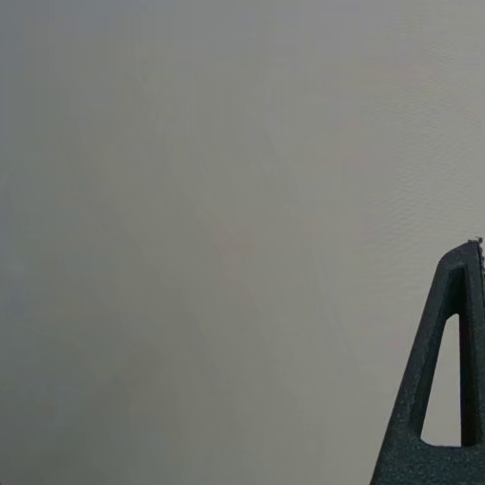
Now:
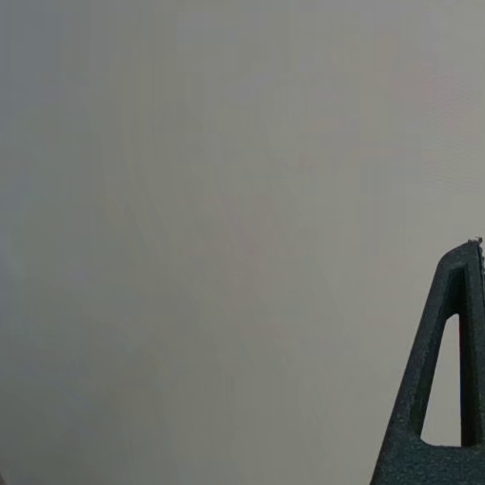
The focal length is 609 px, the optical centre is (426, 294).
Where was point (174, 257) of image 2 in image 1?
[172, 258]
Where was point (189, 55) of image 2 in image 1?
[185, 55]
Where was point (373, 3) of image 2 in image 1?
[370, 2]
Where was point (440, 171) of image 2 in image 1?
[438, 171]
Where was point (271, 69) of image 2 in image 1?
[268, 68]
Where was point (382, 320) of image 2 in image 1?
[380, 321]
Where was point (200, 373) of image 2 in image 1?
[198, 373]
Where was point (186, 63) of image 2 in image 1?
[182, 63]
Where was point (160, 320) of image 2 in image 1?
[158, 321]
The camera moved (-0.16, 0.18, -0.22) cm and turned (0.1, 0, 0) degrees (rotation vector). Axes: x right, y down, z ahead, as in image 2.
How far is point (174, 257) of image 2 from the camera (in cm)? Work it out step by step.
In image 1: (172, 258)
Lens distortion: small
With the camera's turn undone = (172, 258) rotated by (-0.1, 0, 0) degrees = (172, 259)
Shift in x = 172 − 174 = -2 px, too small to triangulate
Depth by eye ≈ 53.4 cm
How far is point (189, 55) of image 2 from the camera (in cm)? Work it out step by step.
In image 1: (185, 55)
Lens distortion: small
With the camera's turn undone = (185, 55) rotated by (-0.1, 0, 0) degrees = (185, 56)
Shift in x = 185 − 189 = -4 px, too small to triangulate
Depth by eye ≈ 43.2 cm
